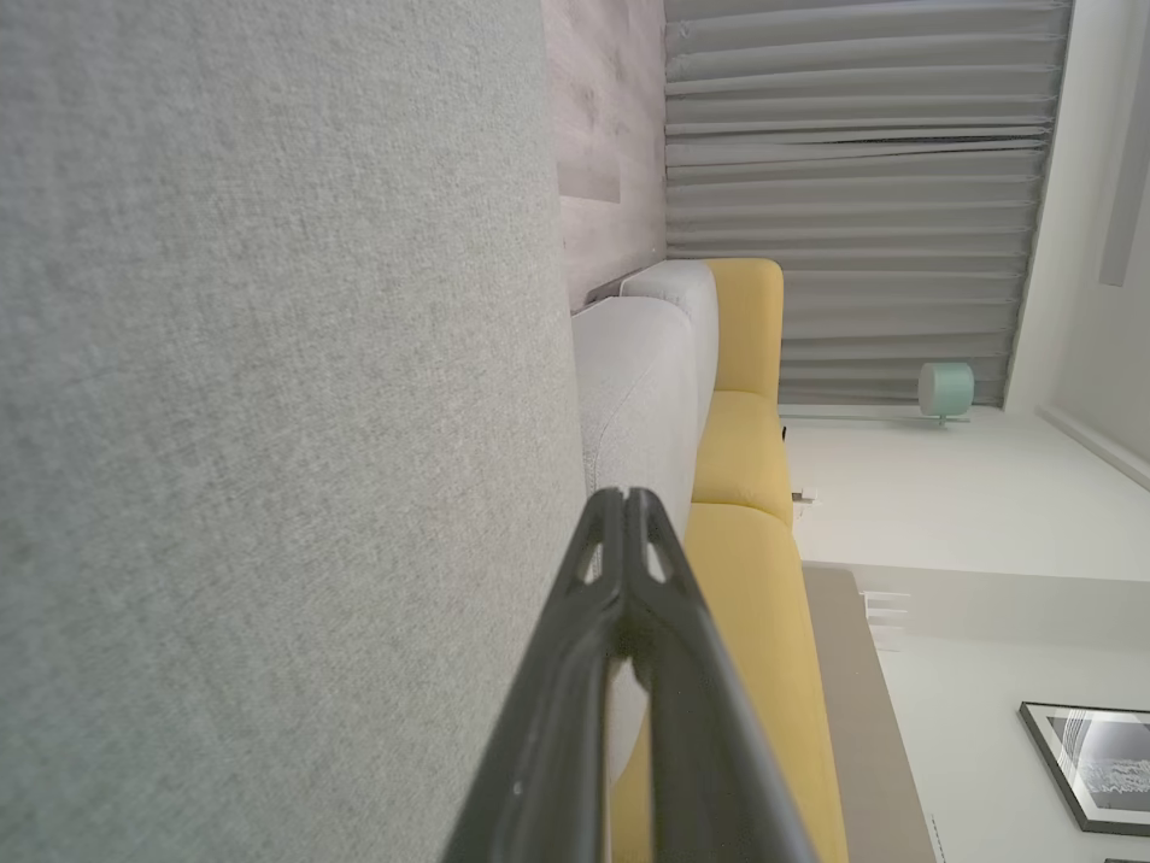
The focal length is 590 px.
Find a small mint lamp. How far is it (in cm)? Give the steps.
Location: (945, 391)
Edges: (946, 363), (946, 423)
Apparent size = 423 - 363 = 60 px
Real size ~ 32.2 cm
Distance from the camera = focal length * real size / apparent size = 590 * 32.2 / 60 = 316.6 cm
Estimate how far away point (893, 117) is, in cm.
311.4
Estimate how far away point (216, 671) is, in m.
0.118
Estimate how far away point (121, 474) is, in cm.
9.9
